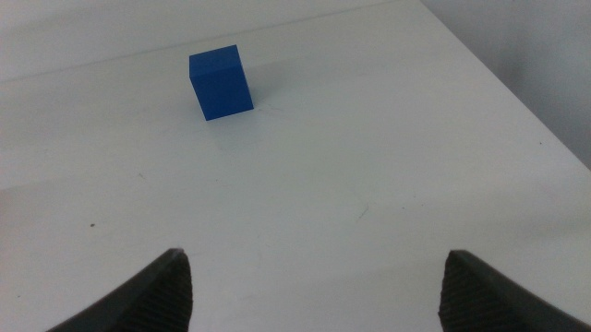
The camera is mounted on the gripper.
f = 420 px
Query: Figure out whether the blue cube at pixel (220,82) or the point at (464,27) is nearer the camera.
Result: blue cube at pixel (220,82)
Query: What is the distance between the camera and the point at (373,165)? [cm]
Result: 33.5
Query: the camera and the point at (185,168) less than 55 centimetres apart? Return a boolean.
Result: true
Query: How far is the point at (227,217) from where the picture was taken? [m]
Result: 0.318
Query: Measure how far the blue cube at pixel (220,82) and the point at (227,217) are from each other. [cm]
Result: 15.5
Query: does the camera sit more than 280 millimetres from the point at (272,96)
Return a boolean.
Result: true
